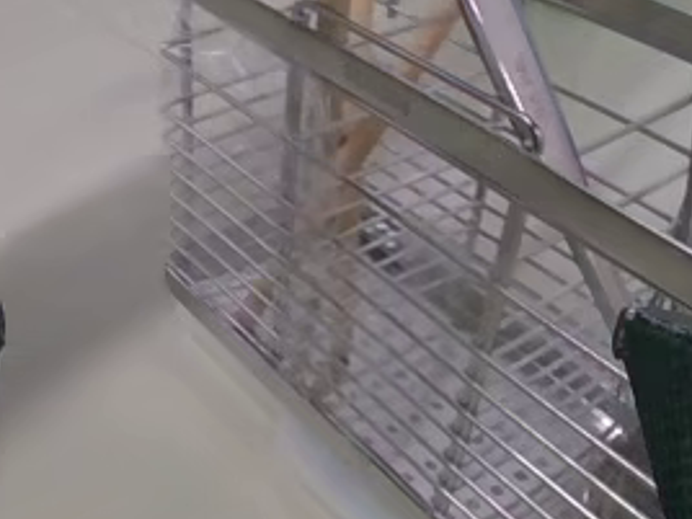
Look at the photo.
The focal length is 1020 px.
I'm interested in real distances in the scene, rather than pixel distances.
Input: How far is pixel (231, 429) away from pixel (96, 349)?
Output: approx. 2.3 inches
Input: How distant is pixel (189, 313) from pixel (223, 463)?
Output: approx. 2.8 inches
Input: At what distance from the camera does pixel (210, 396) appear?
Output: approx. 13.5 inches
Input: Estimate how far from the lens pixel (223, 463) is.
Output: approx. 12.7 inches
